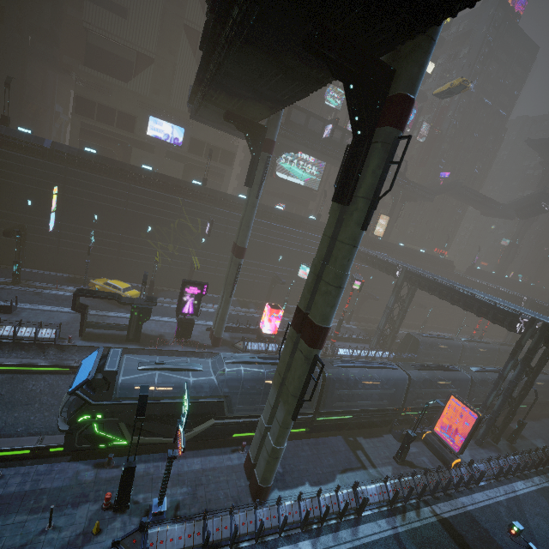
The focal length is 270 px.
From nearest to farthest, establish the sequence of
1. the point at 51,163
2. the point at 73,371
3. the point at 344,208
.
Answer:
the point at 344,208, the point at 73,371, the point at 51,163

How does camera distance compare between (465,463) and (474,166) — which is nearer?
(465,463)

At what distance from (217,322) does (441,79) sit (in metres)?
70.6

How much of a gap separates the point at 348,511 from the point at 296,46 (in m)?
22.0

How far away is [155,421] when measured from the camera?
14.5 meters

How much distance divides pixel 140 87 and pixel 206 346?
40136 mm

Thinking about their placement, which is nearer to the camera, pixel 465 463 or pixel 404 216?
pixel 465 463

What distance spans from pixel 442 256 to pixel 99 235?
60.0 meters

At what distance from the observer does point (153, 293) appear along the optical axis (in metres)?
31.9

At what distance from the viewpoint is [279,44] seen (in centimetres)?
1052

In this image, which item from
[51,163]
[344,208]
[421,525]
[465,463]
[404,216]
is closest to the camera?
[344,208]

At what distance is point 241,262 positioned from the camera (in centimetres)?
2450

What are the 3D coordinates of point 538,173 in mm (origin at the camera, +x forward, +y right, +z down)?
(79375, 76274, -29146)

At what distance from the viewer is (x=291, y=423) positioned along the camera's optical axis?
1295 cm

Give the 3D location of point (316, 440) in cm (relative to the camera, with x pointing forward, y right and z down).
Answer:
(1911, 296, 1156)

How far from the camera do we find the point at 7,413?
1577cm

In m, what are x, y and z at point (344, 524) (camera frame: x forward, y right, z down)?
(14.26, 3.63, 12.99)

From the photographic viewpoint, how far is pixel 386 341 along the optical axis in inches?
1411

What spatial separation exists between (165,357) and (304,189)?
39.5 meters

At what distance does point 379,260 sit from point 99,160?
35521mm

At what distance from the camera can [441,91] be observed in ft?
103

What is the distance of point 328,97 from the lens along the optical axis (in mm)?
44938

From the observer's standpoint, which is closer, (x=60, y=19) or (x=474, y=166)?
(x=60, y=19)
